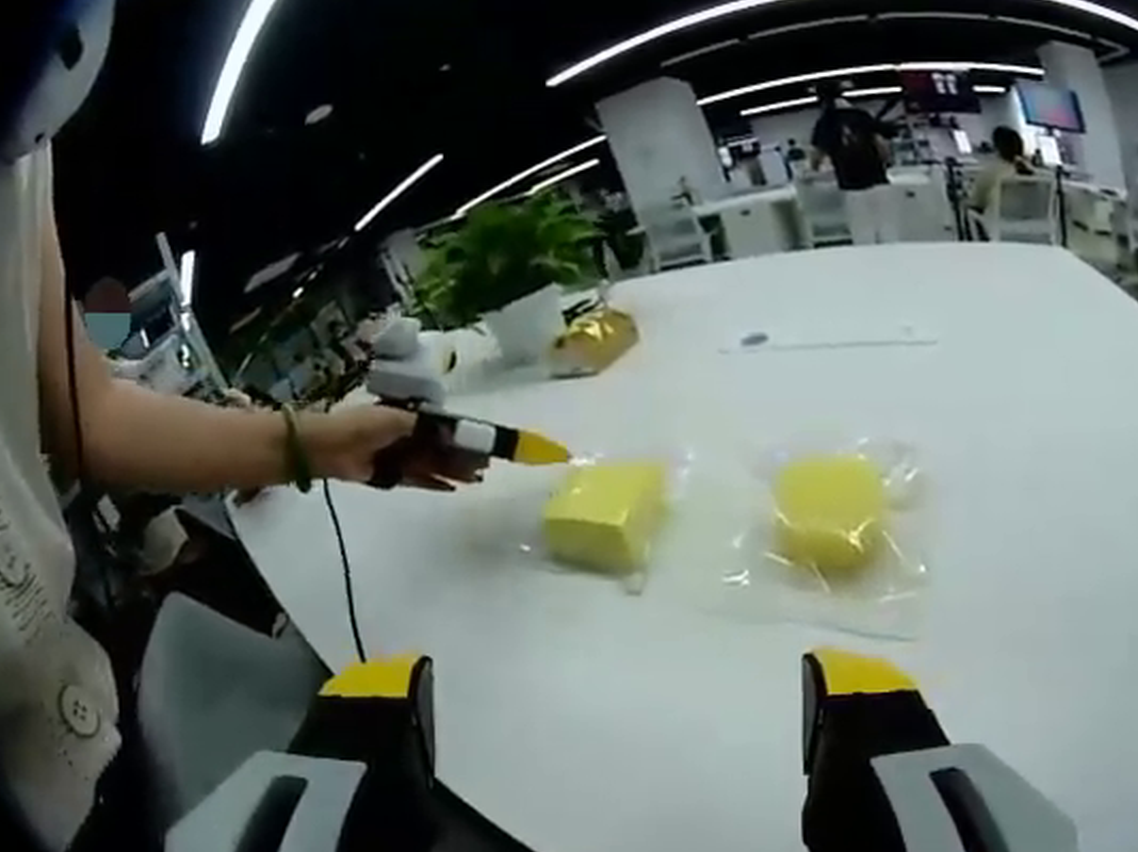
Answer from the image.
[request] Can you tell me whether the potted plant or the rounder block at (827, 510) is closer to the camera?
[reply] the rounder block
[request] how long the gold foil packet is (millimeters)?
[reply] 158 millimeters
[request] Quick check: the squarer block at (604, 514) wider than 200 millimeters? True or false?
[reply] false
